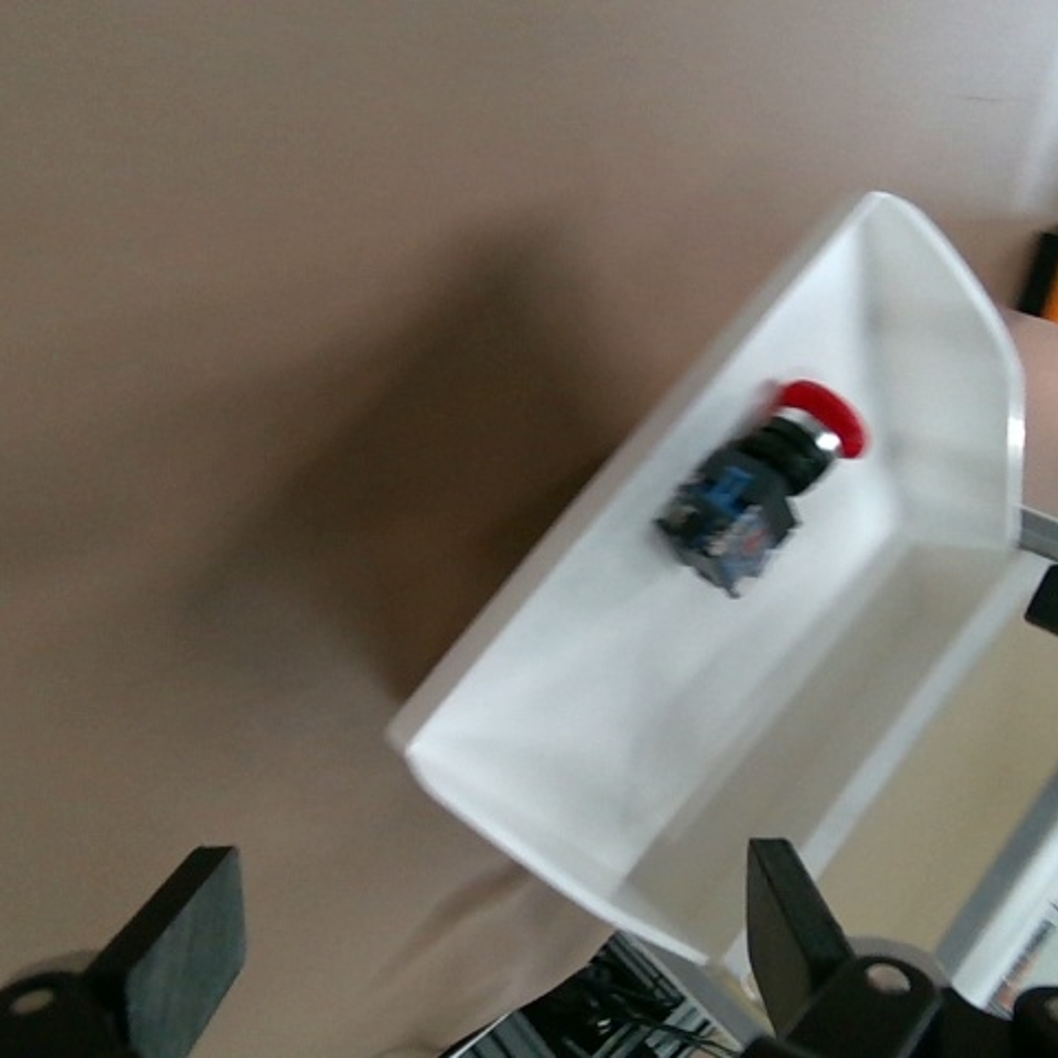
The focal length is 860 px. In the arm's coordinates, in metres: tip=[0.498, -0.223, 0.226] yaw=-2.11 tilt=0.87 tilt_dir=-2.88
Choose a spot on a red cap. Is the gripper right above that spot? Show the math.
Red cap: at (803, 395)
Going straight down, the gripper lands at: (97, 421)
Error right in the picture ≈ 0.209 m
Error up in the picture ≈ -0.004 m
Picture right, in the arm's axes = (cos(yaw), sin(yaw)) = (cos(-2.11), sin(-2.11)) = (-0.513, -0.858)
Picture up, in the arm's axes = (-sin(yaw), cos(yaw)) = (0.858, -0.513)
Move = error right × picture right + error up × picture up = 0.209 × (-0.513, -0.858) + (-0.004) × (0.858, -0.513) = (-0.111, -0.177) m
Goal = tip + move = (0.498, -0.223) + (-0.111, -0.177) = (0.387, -0.400) m
Length of the move = √((-0.111)² + (-0.177)²) = 0.209 m
Lined up (within 0.02 m)? 0.209 ≥ 0.02, so no
